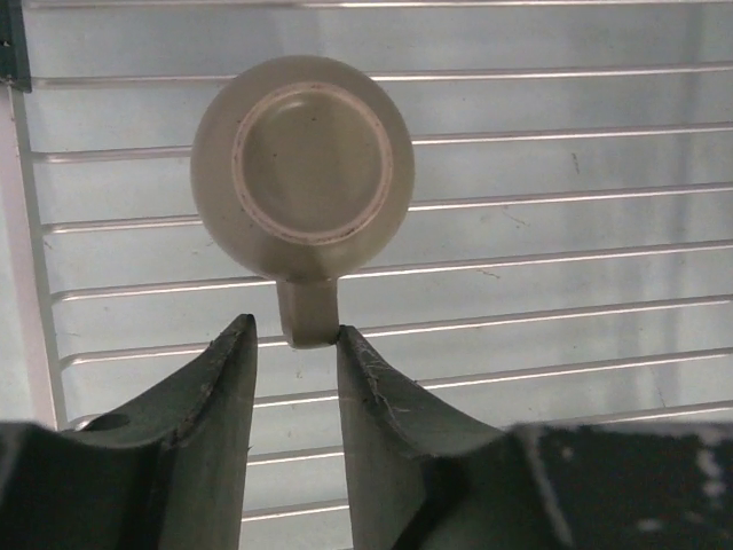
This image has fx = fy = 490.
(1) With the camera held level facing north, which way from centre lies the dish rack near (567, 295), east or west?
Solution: East.
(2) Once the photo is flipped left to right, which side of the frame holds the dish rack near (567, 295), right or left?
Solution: Left.
